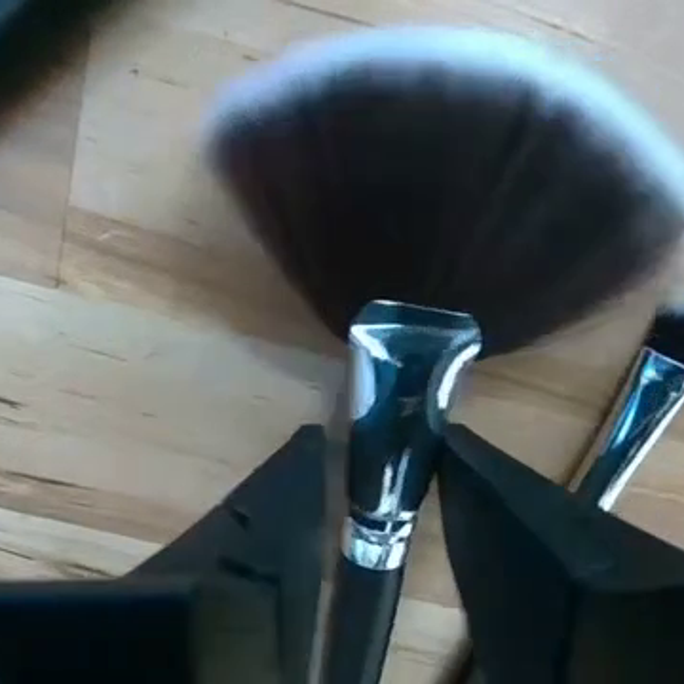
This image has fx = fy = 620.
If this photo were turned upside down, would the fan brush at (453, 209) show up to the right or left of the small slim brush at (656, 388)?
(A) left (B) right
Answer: (B) right
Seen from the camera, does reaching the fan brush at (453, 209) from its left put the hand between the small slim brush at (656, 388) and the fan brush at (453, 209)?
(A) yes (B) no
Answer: (B) no
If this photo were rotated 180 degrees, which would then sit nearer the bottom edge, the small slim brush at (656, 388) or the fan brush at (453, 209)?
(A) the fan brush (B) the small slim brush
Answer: (A) the fan brush
